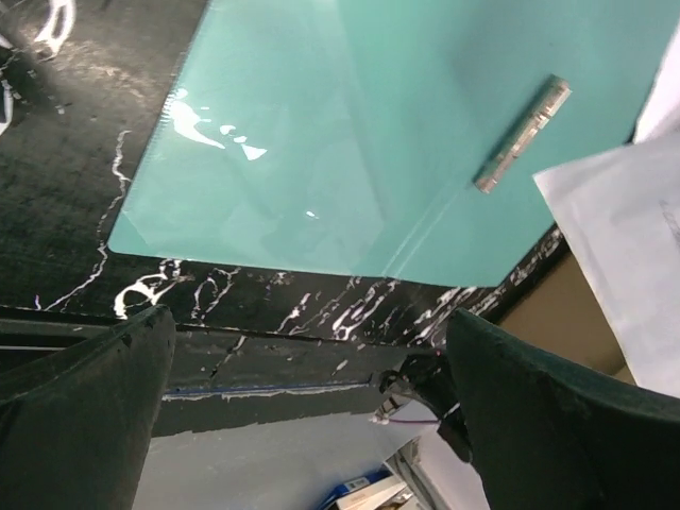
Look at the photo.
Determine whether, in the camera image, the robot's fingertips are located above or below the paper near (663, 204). below
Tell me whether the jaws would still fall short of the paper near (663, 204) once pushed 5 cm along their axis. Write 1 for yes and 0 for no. 1
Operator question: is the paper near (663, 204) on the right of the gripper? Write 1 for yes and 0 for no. 1
